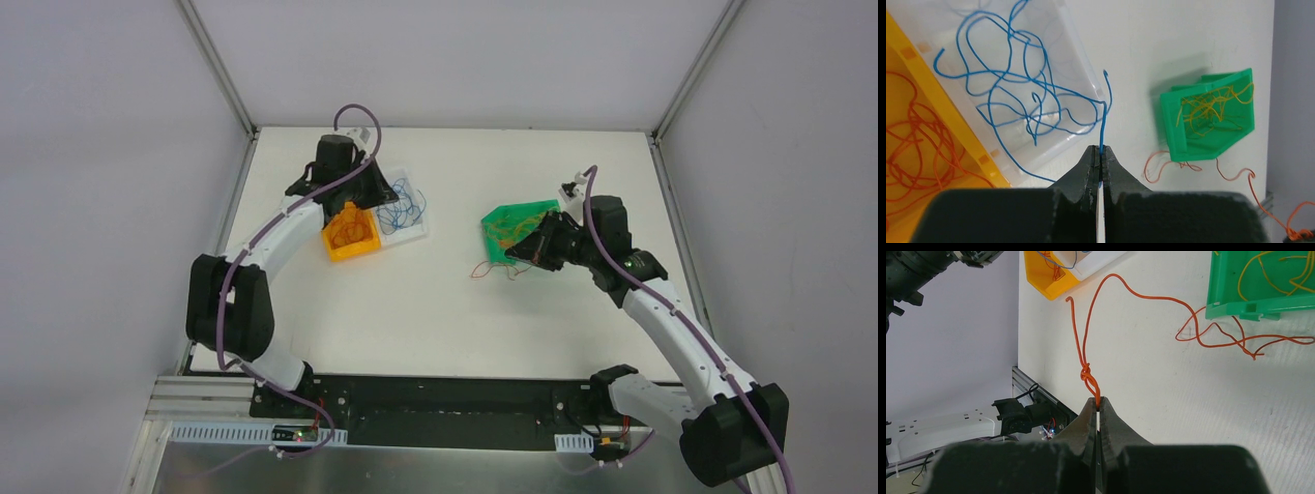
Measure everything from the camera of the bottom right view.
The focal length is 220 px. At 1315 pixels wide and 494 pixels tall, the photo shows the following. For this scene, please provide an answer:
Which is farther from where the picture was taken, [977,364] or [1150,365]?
[977,364]

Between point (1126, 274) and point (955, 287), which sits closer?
point (1126, 274)

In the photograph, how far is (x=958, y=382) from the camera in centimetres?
74.0

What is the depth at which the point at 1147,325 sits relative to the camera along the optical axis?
1.105 ft

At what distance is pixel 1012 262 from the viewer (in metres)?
0.713

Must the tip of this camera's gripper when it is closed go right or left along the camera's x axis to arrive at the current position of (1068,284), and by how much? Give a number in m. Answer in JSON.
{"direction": "left", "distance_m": 0.062}

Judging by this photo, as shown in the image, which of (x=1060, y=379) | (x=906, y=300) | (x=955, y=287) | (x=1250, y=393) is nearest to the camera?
(x=1250, y=393)

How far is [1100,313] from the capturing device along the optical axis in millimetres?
415

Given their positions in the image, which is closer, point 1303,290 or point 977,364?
point 1303,290

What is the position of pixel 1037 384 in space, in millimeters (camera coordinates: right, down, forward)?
(-191, 30, 659)

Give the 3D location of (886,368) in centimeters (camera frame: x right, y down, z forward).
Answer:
(-60.8, -1.6, 61.4)

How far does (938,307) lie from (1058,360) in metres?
0.413

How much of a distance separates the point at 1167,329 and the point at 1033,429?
1.687 feet

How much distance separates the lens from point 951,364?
70.9 centimetres

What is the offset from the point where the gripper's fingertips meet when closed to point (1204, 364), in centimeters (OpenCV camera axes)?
(13.3, -3.0, 12.7)

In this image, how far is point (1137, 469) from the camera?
0.031 metres

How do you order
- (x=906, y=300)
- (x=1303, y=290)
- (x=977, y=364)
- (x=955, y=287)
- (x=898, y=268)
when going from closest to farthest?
(x=1303, y=290), (x=898, y=268), (x=906, y=300), (x=955, y=287), (x=977, y=364)

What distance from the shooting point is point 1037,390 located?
0.666m

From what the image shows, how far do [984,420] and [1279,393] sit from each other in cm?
53.8

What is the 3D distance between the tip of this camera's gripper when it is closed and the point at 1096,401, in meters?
0.019

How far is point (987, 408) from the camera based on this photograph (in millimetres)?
537

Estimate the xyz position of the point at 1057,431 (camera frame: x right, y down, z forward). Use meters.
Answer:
(-0.119, 0.157, 0.596)

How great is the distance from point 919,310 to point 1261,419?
2.686 ft

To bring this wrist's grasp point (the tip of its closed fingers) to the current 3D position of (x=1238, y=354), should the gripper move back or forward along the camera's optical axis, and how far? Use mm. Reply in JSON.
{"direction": "forward", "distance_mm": 96}

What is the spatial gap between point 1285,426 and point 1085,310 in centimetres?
36.8

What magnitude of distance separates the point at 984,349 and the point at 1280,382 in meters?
0.797

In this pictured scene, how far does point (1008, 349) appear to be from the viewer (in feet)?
2.631
